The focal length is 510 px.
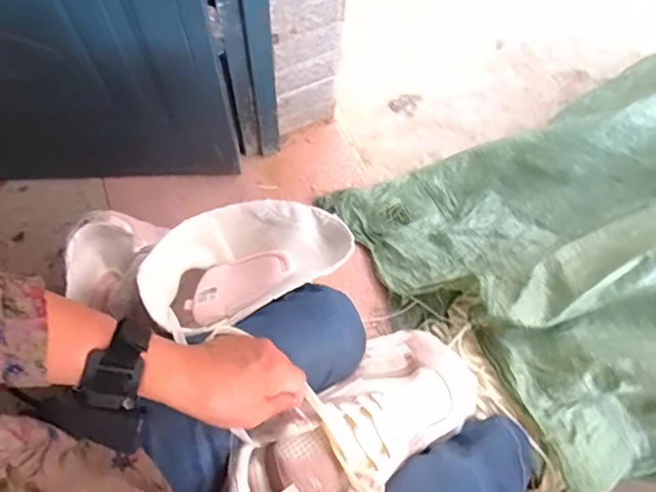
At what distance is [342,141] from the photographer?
107.9 centimetres

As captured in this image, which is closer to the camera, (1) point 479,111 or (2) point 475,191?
(2) point 475,191

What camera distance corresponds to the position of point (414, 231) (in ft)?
3.192

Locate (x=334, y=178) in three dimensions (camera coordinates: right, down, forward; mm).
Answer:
(11, -137, 1041)

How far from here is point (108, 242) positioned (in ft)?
2.102

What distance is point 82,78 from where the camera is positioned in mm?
746

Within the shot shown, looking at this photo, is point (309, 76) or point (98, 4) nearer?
point (98, 4)

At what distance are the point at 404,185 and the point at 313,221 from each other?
466 mm

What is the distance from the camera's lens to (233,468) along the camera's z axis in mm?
426

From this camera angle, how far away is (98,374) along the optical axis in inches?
12.45

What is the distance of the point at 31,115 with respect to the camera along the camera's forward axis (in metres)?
0.812

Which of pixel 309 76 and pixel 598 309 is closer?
pixel 598 309

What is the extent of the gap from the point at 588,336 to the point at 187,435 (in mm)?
654

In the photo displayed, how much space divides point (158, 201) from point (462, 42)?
2.775ft

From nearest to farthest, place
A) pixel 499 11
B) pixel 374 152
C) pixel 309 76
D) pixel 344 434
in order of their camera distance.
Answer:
pixel 344 434
pixel 309 76
pixel 374 152
pixel 499 11

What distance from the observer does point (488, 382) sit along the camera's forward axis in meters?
0.803

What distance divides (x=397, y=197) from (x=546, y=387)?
40.8 cm

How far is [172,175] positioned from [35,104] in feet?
0.916

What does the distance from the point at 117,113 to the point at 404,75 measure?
2.199 feet

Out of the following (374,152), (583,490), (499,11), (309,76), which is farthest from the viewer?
(499,11)

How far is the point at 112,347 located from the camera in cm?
32.0

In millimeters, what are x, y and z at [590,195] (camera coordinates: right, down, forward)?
(453, -87, 920)

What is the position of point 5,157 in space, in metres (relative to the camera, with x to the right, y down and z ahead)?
(-0.592, -0.162, 0.899)
